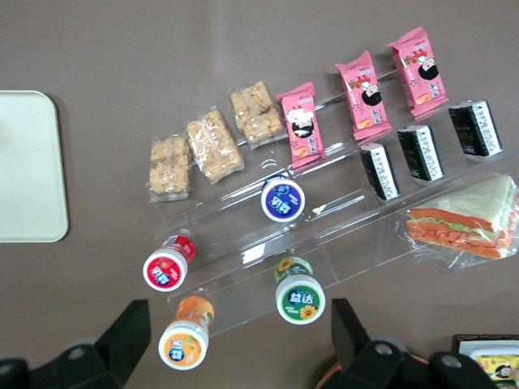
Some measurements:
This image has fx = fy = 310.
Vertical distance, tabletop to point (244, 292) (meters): 0.000
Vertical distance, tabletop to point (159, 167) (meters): 0.043
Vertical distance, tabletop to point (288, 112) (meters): 0.065
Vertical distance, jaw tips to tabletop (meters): 0.413
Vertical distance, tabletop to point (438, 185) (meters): 0.143
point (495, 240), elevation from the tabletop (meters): 0.251
